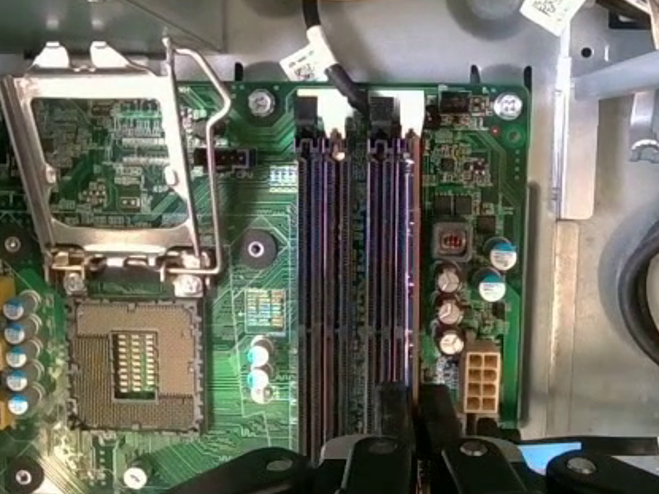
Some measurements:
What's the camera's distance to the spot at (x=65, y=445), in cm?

20.7

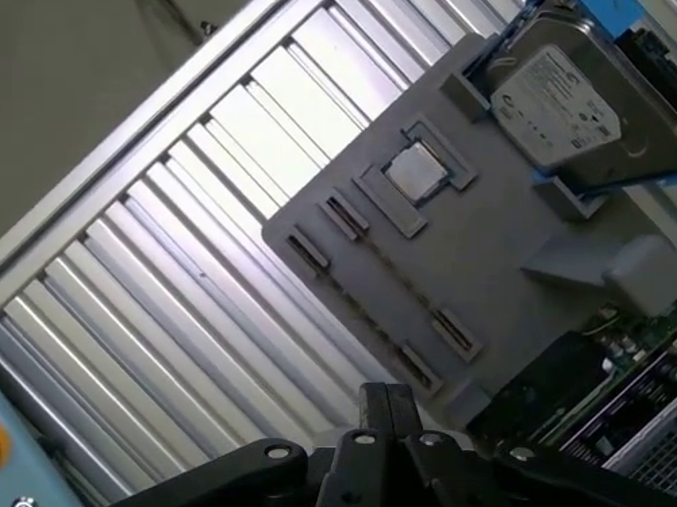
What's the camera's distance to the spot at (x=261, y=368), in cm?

37.7

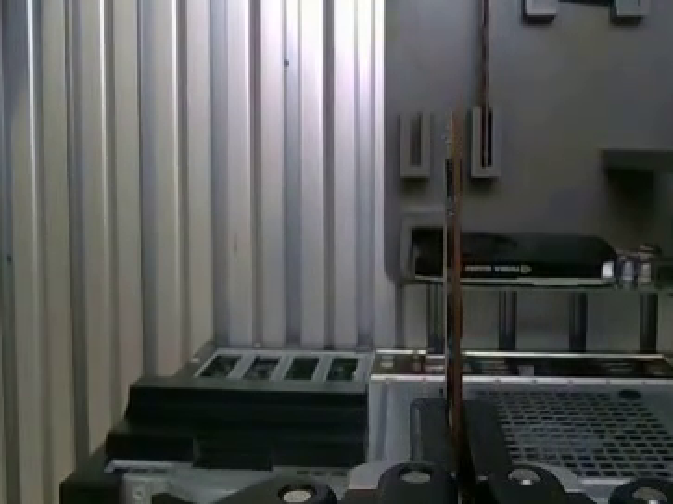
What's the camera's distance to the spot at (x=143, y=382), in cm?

28.7

